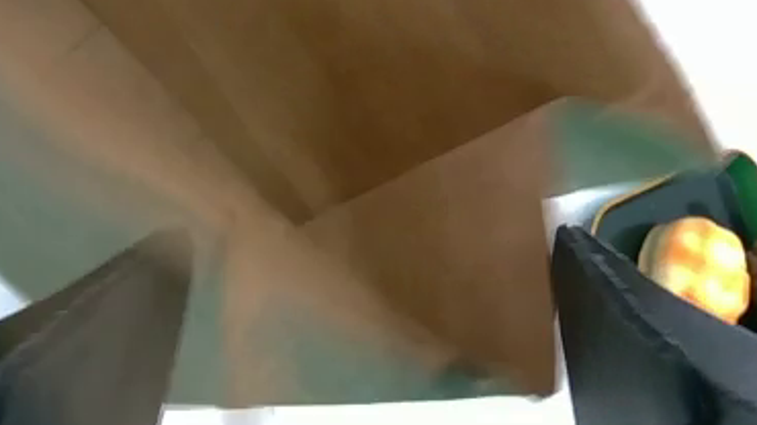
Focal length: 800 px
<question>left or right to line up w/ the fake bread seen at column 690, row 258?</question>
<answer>right</answer>
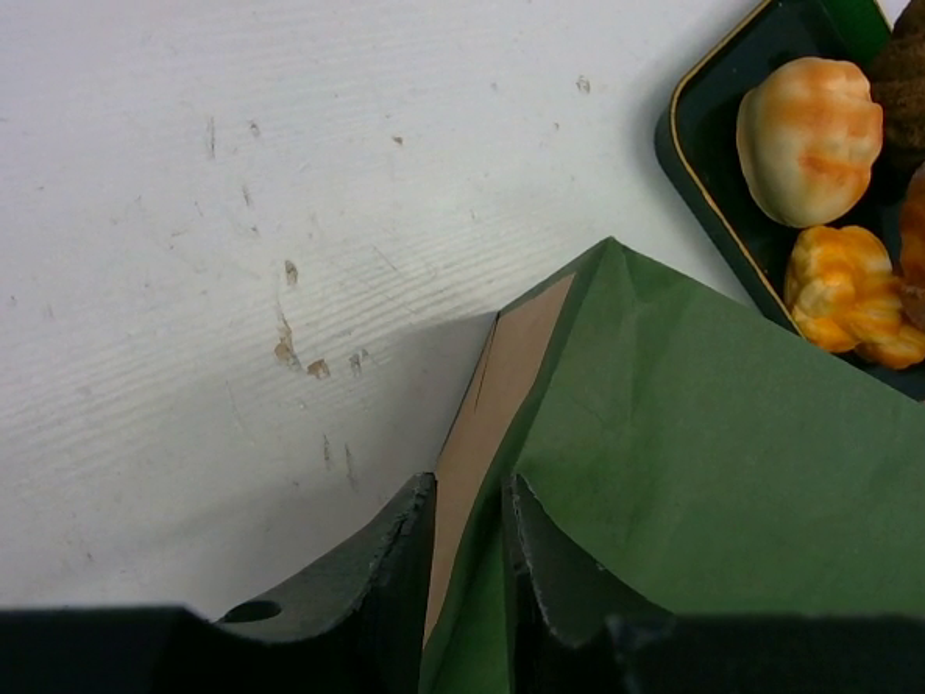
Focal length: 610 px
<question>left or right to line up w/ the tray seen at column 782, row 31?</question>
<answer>right</answer>
